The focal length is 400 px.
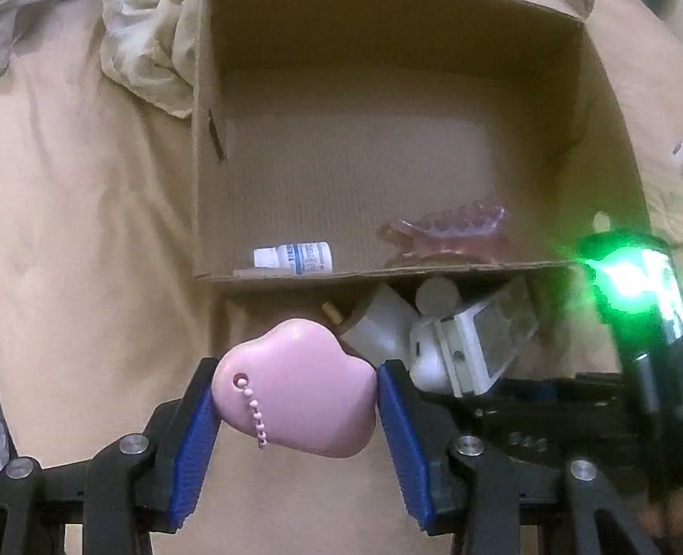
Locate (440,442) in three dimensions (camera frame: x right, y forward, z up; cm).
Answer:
(2.3, 8.3, -3.7)

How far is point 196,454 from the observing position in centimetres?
8.4

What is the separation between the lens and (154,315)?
233mm

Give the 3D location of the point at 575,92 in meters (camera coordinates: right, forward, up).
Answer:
(0.195, 0.260, 0.145)

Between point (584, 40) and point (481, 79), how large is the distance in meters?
0.108

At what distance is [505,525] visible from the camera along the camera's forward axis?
0.057 metres

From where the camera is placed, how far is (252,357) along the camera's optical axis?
100 millimetres

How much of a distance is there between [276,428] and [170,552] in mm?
171

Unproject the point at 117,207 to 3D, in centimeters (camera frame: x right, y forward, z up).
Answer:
(-16.1, 25.4, 5.0)

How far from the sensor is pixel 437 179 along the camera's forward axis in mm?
294

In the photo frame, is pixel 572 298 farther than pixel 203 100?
Yes

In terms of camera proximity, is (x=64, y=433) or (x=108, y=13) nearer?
(x=64, y=433)

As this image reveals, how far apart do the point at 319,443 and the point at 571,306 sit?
264 mm

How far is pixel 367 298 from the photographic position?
0.239 meters

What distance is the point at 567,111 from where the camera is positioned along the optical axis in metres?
0.277

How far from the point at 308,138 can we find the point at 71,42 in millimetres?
306

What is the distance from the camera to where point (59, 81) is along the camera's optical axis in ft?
0.936

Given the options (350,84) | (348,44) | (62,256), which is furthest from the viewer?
(350,84)

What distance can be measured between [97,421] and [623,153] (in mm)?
398

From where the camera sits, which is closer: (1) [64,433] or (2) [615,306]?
(2) [615,306]

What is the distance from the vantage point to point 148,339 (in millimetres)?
228

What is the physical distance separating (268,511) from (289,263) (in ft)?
0.496

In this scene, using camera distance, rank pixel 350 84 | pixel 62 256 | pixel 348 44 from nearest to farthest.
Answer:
1. pixel 62 256
2. pixel 348 44
3. pixel 350 84
